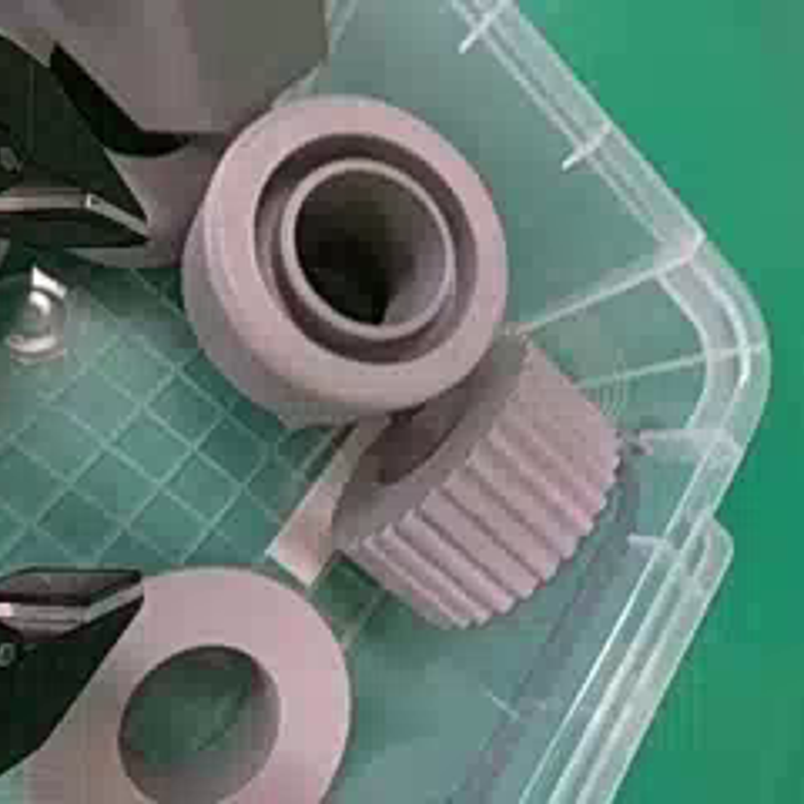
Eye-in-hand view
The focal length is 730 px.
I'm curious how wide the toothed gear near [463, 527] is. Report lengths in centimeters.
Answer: 9.6 cm
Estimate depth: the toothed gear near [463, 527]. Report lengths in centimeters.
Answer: 23.5 cm
